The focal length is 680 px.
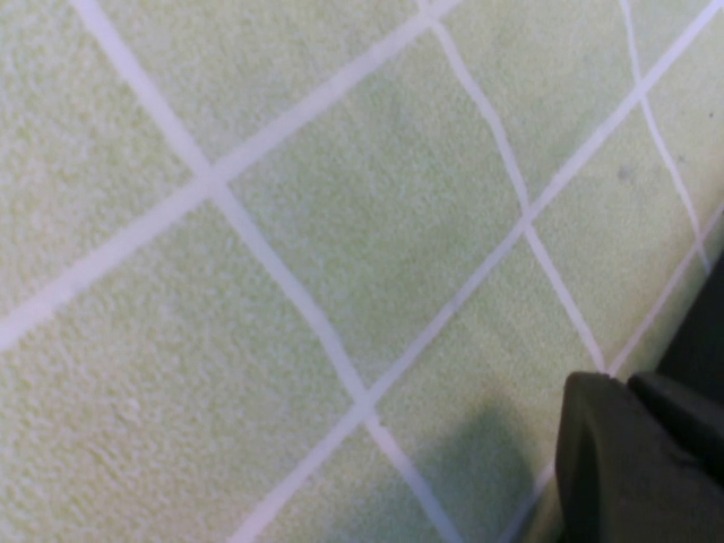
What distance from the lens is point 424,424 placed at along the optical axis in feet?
0.355

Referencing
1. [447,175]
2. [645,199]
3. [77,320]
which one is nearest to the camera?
[77,320]

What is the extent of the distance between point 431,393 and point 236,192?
1.78 inches

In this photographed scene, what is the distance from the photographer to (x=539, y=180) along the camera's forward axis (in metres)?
0.125

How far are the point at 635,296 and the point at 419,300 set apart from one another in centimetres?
6.1

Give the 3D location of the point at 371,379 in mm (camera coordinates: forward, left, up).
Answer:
(101, -2, -15)

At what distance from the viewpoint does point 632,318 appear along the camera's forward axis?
14.3 cm

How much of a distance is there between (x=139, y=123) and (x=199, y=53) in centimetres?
1.2

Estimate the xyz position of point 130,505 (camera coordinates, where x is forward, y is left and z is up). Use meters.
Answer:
(0.080, 0.026, -0.026)

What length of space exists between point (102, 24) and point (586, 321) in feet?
0.325

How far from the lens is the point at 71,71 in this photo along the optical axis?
0.077 meters

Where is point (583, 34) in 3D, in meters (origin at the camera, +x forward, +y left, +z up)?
(0.132, -0.043, 0.047)

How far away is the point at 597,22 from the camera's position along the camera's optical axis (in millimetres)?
135

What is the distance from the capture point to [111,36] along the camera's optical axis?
0.262 ft

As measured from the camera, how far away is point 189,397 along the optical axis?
8.4 cm

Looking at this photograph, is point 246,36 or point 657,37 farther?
point 657,37

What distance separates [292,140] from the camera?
94mm

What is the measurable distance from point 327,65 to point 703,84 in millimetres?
107

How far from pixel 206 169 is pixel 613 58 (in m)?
0.093

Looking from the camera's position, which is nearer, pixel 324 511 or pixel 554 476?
pixel 324 511

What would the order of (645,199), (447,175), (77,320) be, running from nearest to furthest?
(77,320)
(447,175)
(645,199)

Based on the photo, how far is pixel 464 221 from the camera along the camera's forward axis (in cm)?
11.3
